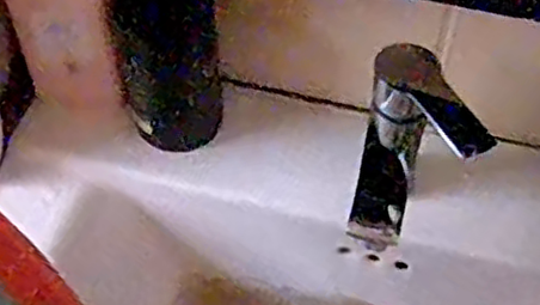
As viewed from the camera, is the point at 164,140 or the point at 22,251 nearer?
the point at 22,251

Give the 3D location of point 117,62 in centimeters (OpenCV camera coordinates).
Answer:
(-13.8, -8.1, 69.8)

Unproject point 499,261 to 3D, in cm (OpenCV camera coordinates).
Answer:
(20.5, 9.7, 70.2)

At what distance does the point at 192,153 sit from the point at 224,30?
0.387 ft

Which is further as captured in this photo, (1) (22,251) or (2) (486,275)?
(2) (486,275)

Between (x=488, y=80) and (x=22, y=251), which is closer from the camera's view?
(x=22, y=251)

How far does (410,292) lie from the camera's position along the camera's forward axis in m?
0.72

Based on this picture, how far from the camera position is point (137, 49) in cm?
69.2

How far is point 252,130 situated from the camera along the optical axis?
28.23 inches

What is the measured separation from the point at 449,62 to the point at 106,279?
0.36m

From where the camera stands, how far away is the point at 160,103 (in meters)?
0.71

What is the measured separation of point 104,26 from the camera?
0.68 m

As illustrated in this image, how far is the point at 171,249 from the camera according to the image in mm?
726

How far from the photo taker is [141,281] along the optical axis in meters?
0.72

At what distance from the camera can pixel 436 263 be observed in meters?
0.72

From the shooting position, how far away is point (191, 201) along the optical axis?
725 millimetres

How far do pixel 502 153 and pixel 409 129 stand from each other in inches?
4.77

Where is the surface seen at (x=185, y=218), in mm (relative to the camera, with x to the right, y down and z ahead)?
(-78, 61, 725)

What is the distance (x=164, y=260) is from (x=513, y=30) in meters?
0.37

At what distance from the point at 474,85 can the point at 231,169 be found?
23.0cm

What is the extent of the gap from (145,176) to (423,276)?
272 millimetres
